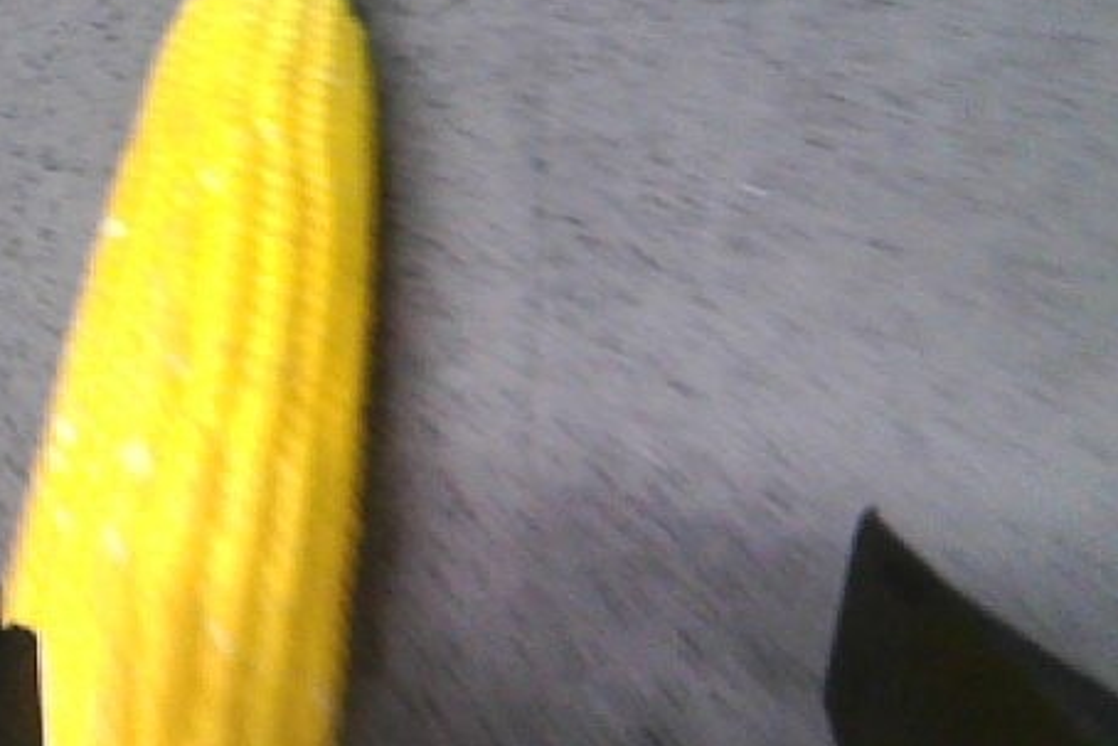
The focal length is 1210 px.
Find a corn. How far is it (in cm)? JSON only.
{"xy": [183, 552], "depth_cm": 17.2}
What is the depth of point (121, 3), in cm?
27.3
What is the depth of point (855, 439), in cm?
22.0
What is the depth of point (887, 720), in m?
0.103
